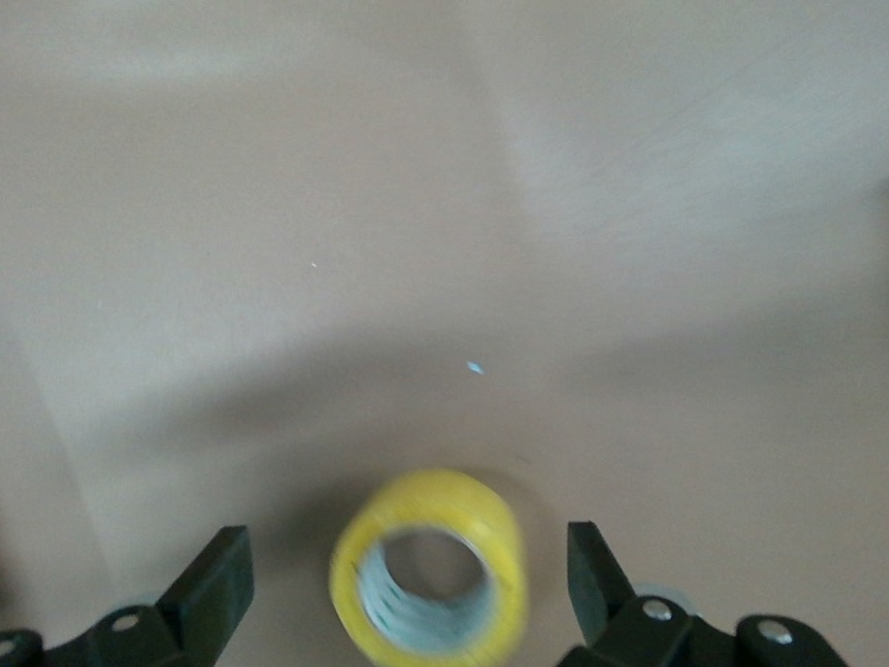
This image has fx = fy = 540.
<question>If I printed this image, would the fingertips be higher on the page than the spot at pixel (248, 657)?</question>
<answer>Yes.</answer>
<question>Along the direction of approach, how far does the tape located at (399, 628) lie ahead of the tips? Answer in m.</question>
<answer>Around 0.130 m.</answer>
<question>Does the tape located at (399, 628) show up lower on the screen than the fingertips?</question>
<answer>Yes.</answer>
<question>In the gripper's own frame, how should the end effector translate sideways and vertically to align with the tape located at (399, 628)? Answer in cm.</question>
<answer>Left 1.6 cm, down 12.5 cm.</answer>
